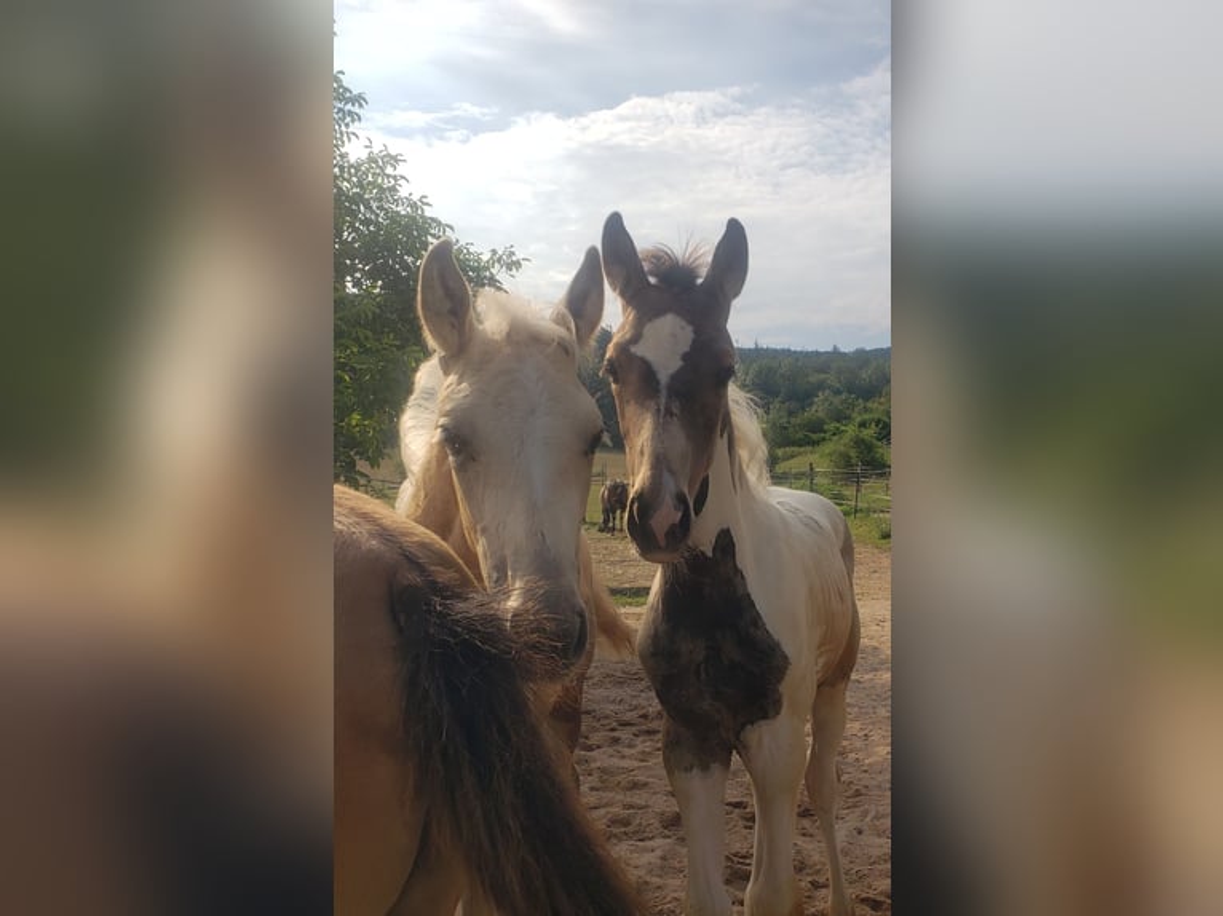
### What's the range from the camera to the buckskin horse at (511, 450)?
116.7 cm

